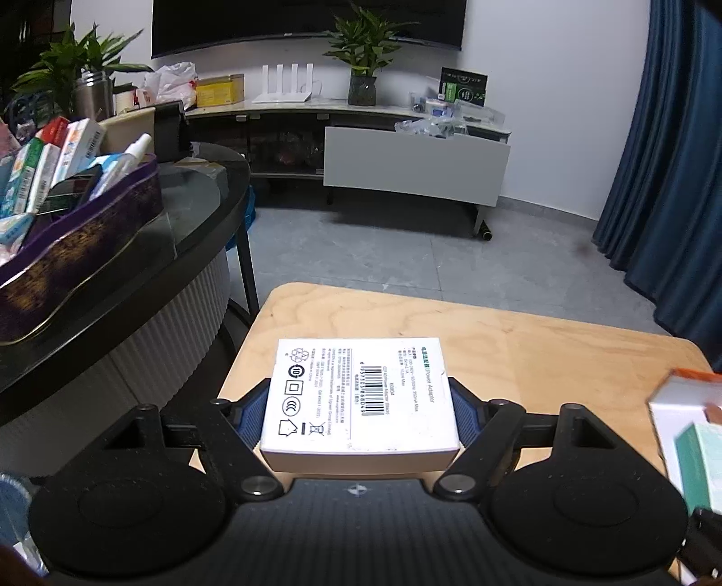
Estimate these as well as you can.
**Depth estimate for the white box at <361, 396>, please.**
around 12.8 cm

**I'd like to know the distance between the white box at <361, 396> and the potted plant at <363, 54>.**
around 121.8 cm

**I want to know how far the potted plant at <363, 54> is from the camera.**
around 92.0 cm

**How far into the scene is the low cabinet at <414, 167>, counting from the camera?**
around 98.8 cm

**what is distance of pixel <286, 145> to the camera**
around 110.0 cm

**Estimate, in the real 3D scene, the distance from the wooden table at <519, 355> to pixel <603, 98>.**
around 157.4 cm

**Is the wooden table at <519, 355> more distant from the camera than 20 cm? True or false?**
true

